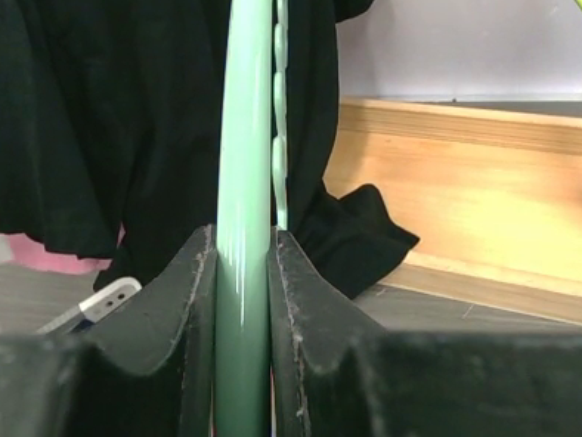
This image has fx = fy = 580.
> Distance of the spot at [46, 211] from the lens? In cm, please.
approximately 38.8cm
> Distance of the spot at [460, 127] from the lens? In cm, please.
approximately 73.4cm
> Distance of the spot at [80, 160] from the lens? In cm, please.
approximately 38.1cm
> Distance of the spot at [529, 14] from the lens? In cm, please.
approximately 71.3cm
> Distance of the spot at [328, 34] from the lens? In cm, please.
approximately 59.9cm
